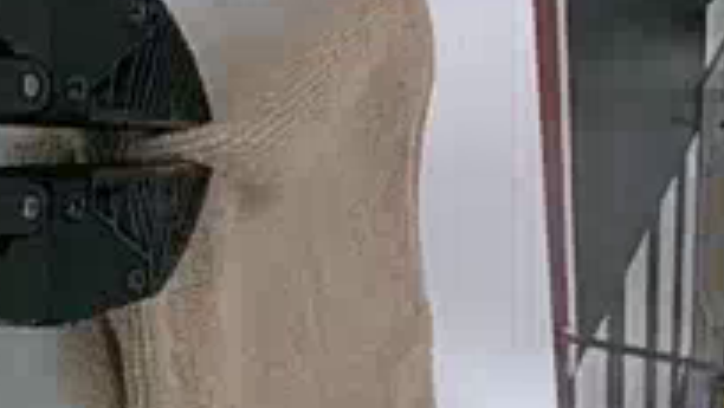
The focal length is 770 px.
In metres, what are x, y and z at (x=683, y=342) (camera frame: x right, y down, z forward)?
(2.819, 1.222, 6.520)

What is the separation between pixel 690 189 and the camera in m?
6.056

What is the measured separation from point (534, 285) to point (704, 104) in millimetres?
6437

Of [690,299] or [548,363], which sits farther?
[690,299]

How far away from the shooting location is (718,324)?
8217 mm

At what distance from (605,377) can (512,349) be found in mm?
4002

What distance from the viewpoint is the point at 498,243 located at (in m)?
0.498

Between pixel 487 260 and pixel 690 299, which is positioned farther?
pixel 690 299

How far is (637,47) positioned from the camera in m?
4.123

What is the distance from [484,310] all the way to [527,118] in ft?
0.434

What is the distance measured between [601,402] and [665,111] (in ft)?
6.636

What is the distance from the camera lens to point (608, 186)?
3.869m

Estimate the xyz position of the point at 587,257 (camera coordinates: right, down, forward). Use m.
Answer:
(1.099, 0.260, 3.656)

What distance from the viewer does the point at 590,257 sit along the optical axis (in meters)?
3.699

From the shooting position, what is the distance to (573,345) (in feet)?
11.660

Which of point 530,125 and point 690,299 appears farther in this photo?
point 690,299

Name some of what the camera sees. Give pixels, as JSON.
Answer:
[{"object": "towel", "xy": [321, 310]}]

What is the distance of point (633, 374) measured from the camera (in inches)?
192.80
